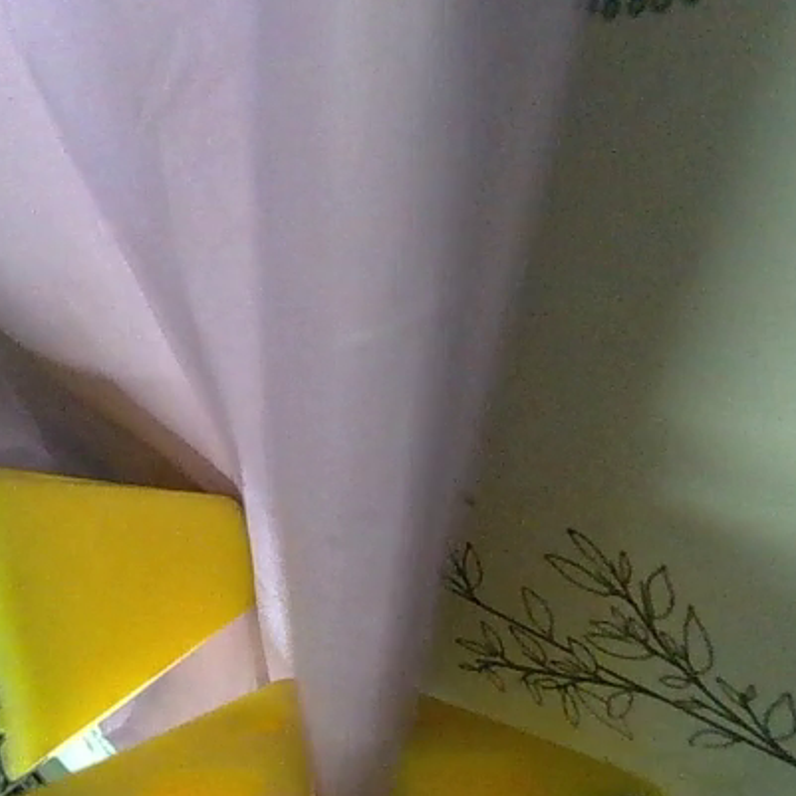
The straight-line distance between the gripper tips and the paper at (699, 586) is 4.9 cm.
